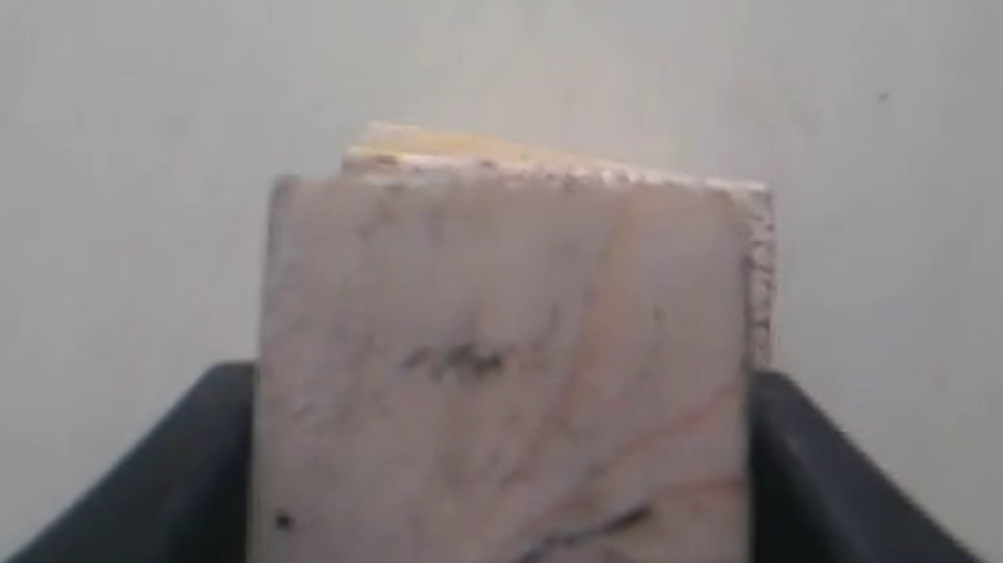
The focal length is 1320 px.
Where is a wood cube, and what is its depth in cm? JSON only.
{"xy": [505, 510], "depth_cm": 9.8}
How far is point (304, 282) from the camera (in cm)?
10.3
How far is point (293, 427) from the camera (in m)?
0.101
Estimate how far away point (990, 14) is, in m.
0.341
